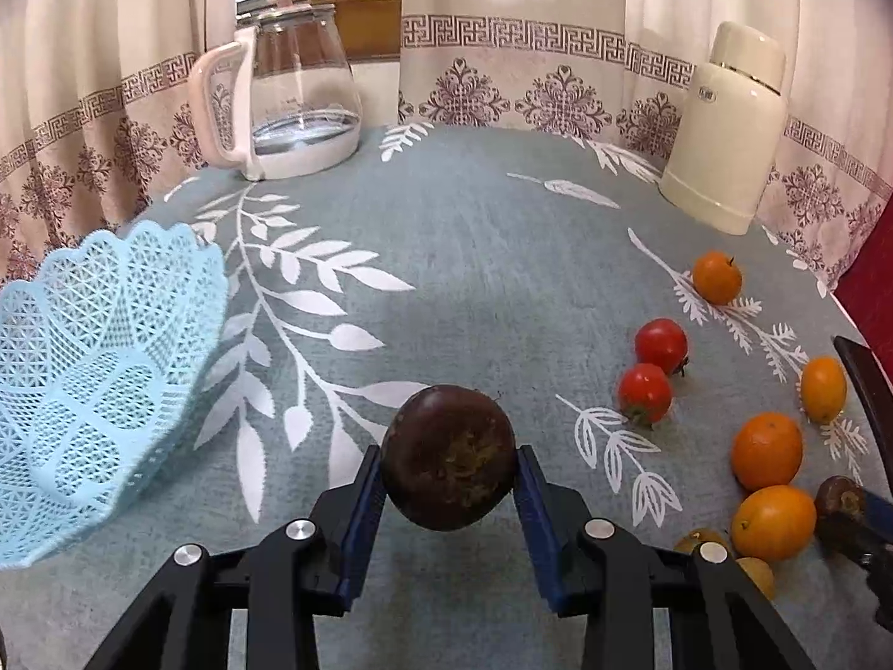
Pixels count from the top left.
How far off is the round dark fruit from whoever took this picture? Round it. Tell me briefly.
Around 10 centimetres.
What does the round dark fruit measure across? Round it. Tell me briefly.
Just about 4 centimetres.
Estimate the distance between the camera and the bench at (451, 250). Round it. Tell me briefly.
Approximately 25 centimetres.
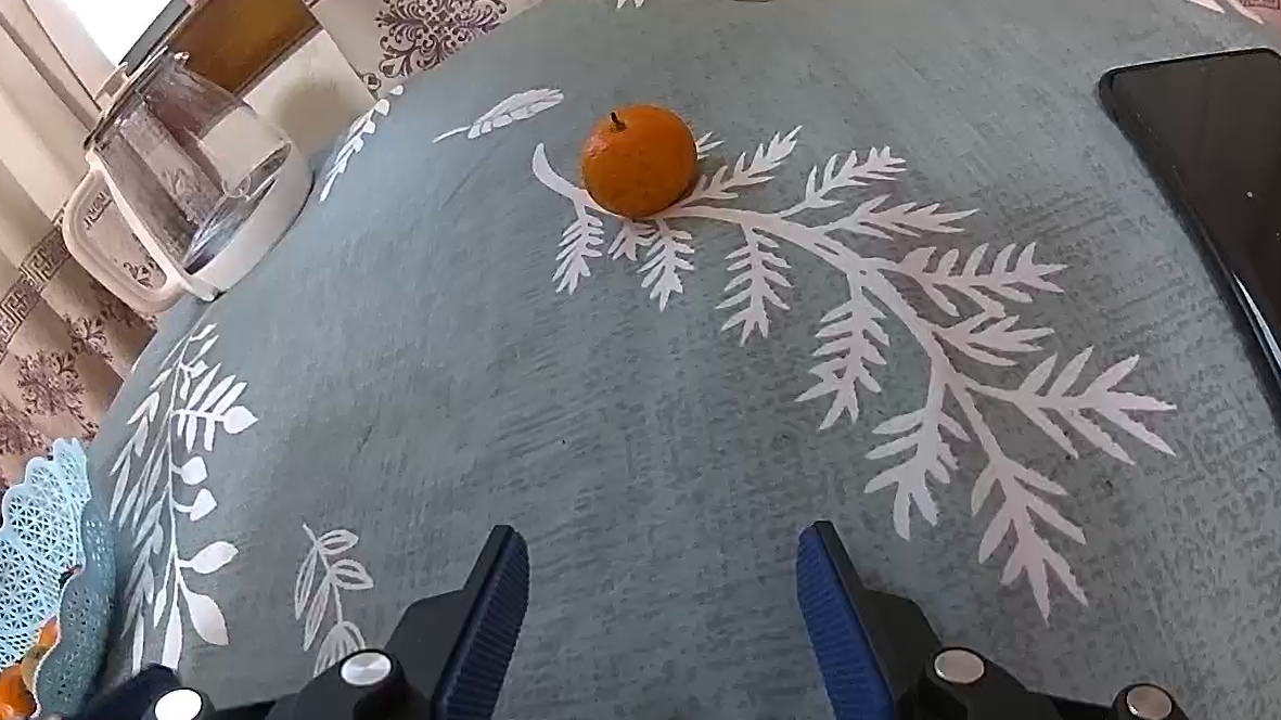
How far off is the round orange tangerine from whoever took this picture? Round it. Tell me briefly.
Around 21 centimetres.
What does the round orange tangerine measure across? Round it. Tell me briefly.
Just about 4 centimetres.
